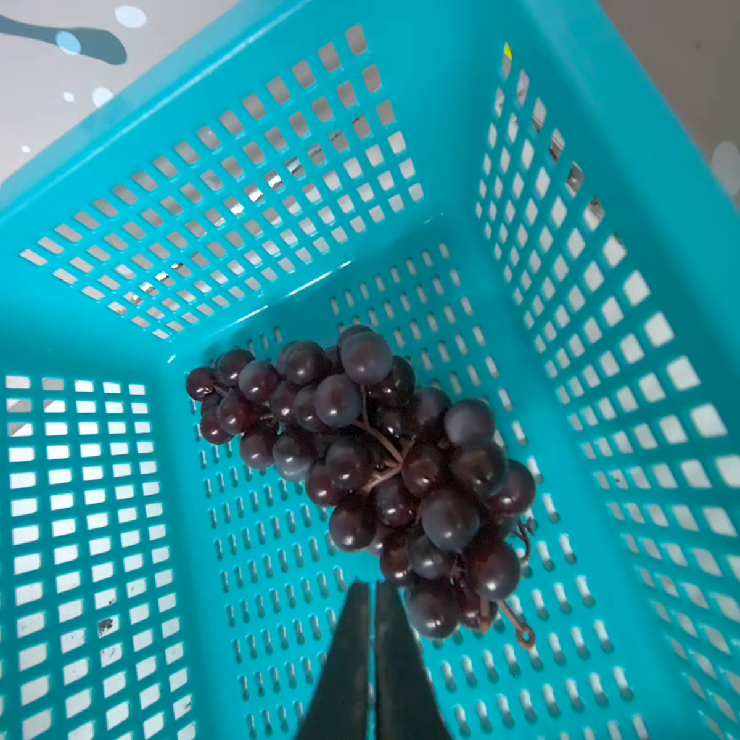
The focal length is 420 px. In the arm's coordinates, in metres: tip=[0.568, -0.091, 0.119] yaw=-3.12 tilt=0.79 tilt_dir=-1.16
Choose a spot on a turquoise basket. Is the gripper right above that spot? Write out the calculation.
Turquoise basket: at (38, 511)
Going straight down, the gripper lands at: (372, 603)
Offset right in the picture ≈ -0.159 m
Offset up in the picture ≈ 0.012 m
Picture right, in the arm's axes = (cos(yaw), sin(yaw)) = (cos(-3.12), sin(-3.12)) = (-1.000, -0.022)
Picture up, in the arm's axes = (-sin(yaw), cos(yaw)) = (0.022, -1.000)
Move = offset right × picture right + offset up × picture up = -0.159 × (-1.000, -0.022) + 0.012 × (0.022, -1.000) = (0.159, -0.009) m
Goal = tip + move = (0.568, -0.091) + (0.159, -0.009) = (0.727, -0.100) m
Distance to move = √(0.159² + (-0.009)²) = 0.159 m
Lined up (within 0.02 m)? 0.159 ≥ 0.02, so no
